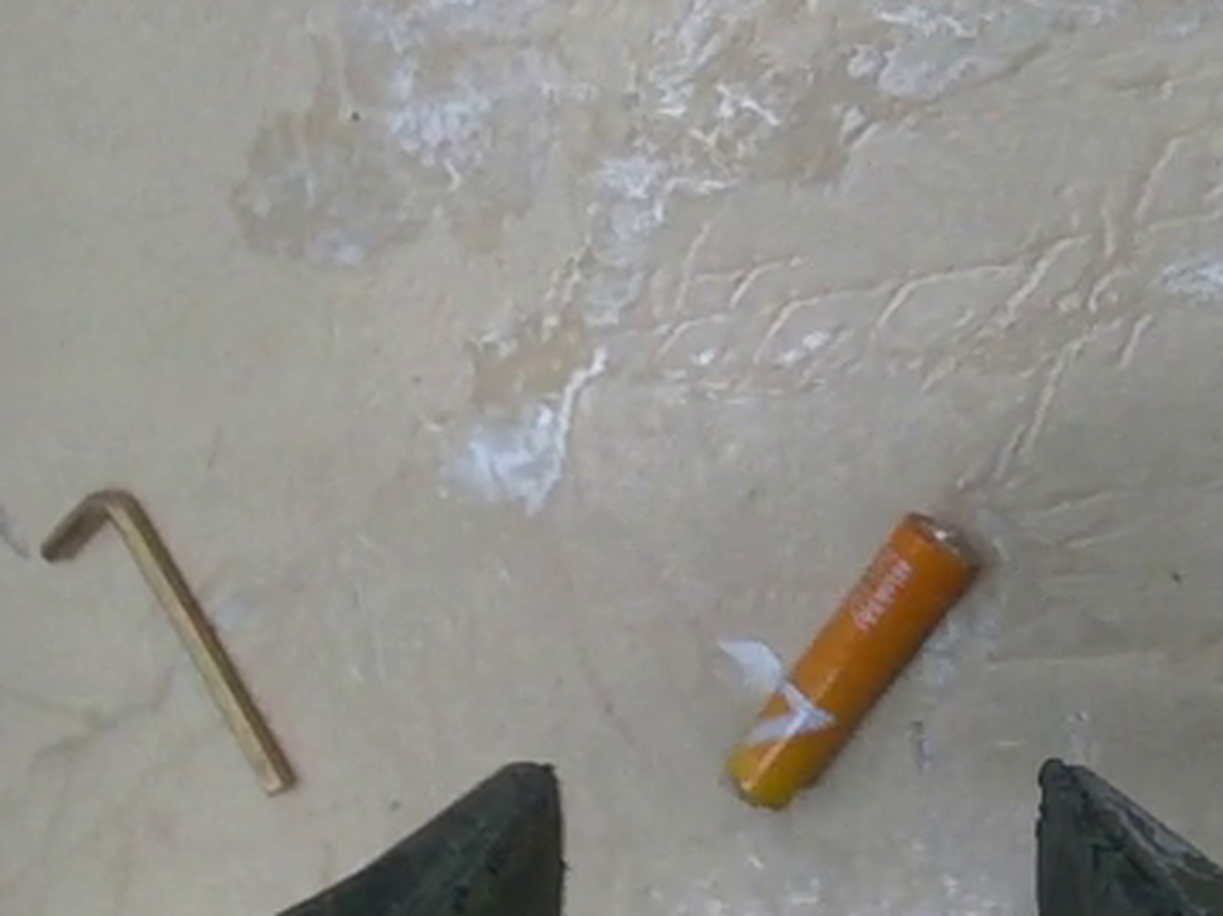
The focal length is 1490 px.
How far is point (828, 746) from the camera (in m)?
0.191
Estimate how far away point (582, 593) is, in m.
0.212
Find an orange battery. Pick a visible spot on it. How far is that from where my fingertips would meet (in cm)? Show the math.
Where the fingertips would meet: at (794, 813), depth ≈ 14.8 cm
Orange battery: at (920, 572), depth ≈ 18.2 cm
Forward = object depth - fingertip depth = 18.2 - 14.8 = 3.4 cm
Right of the fingertips ≈ 1.5 cm
Down from the fingertips ≈ -2.3 cm
Straight-line distance = √(forward² + right² + down²) = √(3.4² + 1.5² + (-2.3)²) = 4.4 cm
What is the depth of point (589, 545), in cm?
21.0
